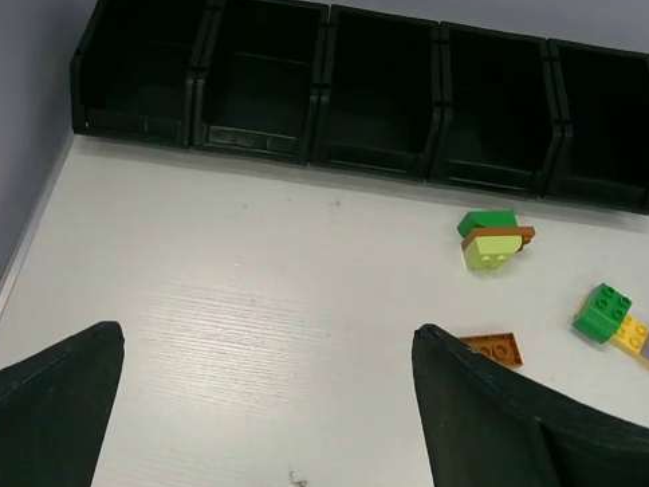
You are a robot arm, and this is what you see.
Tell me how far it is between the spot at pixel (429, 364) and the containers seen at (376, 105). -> 527 mm
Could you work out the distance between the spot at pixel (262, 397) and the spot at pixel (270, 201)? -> 201 mm
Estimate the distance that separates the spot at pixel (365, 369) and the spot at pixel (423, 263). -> 127 mm
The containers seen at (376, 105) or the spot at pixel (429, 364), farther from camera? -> the containers seen at (376, 105)
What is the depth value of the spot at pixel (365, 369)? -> 468 mm
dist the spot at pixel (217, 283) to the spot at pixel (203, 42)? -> 241 mm
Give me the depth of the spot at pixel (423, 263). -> 530 mm
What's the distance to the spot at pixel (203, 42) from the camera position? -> 524 mm
